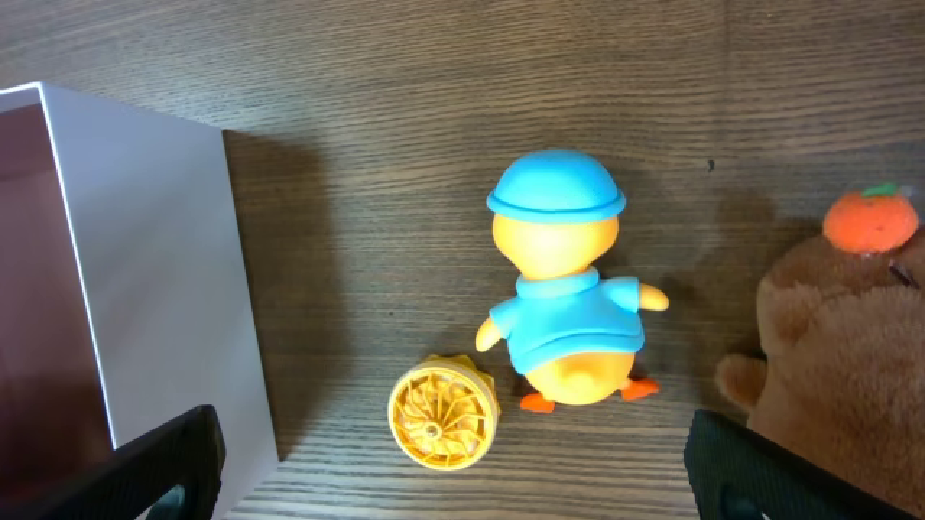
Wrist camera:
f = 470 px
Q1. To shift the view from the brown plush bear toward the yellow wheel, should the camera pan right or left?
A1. left

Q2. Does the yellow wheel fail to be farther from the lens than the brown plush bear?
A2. no

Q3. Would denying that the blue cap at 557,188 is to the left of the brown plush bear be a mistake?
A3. yes

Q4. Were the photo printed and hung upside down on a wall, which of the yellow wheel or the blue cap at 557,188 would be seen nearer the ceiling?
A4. the yellow wheel

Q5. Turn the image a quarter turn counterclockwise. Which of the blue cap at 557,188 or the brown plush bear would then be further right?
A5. the brown plush bear

